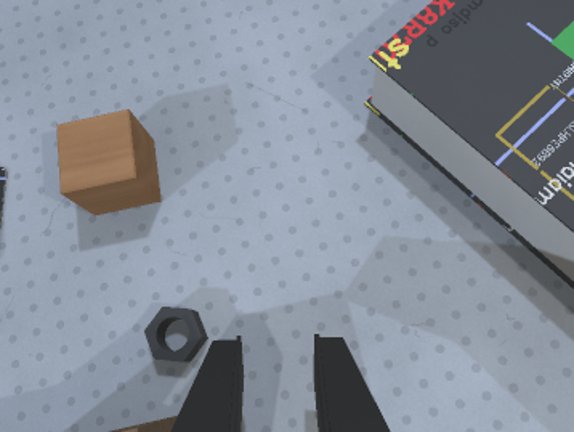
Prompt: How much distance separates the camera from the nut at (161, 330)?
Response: 0.159 m, roughly.

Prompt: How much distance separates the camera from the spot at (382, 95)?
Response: 0.168 m, roughly.

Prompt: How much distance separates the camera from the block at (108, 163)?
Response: 0.157 m, roughly.

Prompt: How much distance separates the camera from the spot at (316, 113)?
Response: 0.182 m, roughly.

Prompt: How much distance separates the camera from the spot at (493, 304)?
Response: 0.156 m, roughly.

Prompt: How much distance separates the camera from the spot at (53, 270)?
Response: 0.174 m, roughly.

